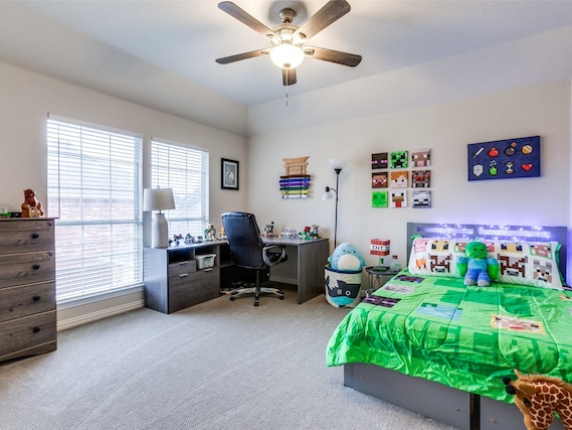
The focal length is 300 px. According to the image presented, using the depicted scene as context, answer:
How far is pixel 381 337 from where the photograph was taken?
5.98ft

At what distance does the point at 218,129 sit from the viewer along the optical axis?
181 inches

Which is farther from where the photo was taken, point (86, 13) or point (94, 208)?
point (94, 208)

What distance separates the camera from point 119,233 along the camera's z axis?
3.46 meters

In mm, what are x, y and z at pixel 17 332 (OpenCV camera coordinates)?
(-2061, 904, 2371)

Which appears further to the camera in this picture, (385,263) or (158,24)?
(385,263)

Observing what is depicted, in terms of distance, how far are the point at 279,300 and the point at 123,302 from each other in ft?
5.98

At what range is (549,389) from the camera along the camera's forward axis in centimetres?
117

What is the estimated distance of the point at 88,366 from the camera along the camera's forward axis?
231 centimetres

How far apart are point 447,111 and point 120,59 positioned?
351 centimetres

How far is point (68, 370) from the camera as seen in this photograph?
2.26 meters

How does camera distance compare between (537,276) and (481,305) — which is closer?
(481,305)

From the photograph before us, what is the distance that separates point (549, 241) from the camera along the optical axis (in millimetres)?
2866

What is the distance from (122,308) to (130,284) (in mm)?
272

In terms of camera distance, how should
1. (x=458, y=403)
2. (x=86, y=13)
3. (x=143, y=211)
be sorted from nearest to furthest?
(x=458, y=403) → (x=86, y=13) → (x=143, y=211)

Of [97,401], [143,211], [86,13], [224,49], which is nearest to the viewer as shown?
[97,401]

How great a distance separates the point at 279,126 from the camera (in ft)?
15.2

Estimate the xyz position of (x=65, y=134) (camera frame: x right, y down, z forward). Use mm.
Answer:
(-2152, -789, 3003)

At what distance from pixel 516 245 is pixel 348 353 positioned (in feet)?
6.62

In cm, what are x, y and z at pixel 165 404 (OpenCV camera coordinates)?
(-74, 116, 187)

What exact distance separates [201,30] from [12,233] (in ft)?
7.17

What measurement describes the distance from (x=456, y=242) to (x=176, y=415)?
2.80m

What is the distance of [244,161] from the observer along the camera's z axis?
16.7 ft
